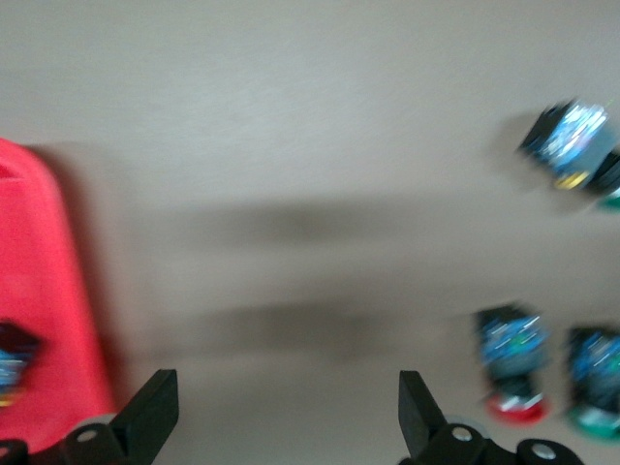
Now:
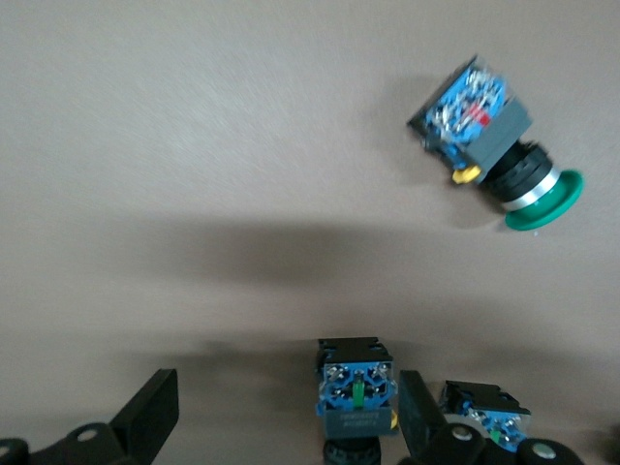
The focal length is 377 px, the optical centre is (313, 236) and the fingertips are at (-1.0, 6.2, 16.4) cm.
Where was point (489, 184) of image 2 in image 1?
[587, 187]
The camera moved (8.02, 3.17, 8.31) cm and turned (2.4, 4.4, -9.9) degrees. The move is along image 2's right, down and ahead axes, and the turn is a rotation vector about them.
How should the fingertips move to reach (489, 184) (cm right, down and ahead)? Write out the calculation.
Match in image 1: (587, 187)
Lens distortion: small
Corrected for the turn = (587, 187) rotated by (-2.4, -4.4, 9.9) degrees = (547, 248)
Shift in y = 248 - 184 = 64 px
Pixels from centre = 248 - 236 = 12 px
Depth = (focal length × move down - pixels from centre × move ahead) / shift = (377 × 3.17 - 12 × 8.31) / 64 = (1195.09 - 99.72) / 64 = 1095.37 / 64 = 17.1 cm
Right of the camera = (x - centre x) × depth / focal length = (489 - 313) × 17.1 / 377 = 8.0 cm
Down from the camera = (y - centre y) × depth / focal length = (184 - 236) × 17.1 / 377 = -2.4 cm
Offset = (right, down, depth) - fingertips = (8.0, -2.4, 17.1) - (-1.0, 6.2, 16.4) = (9.0, -8.6, 0.7) cm
Would the fingertips close on that exact spot? no
